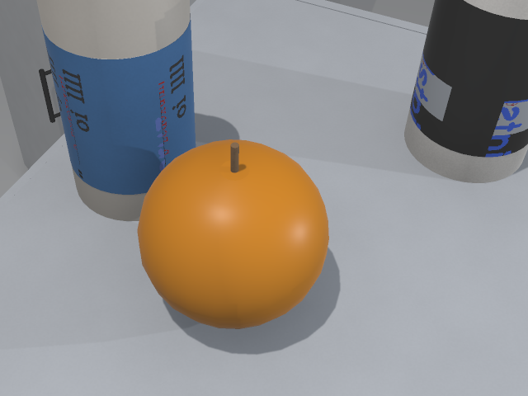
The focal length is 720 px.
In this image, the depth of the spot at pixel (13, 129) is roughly 2.17 m.
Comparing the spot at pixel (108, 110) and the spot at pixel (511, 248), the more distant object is the spot at pixel (511, 248).
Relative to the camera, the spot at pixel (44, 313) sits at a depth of 0.25 m.
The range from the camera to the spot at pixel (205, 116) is 0.33 m.
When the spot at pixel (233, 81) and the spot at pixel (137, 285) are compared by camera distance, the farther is the spot at pixel (233, 81).
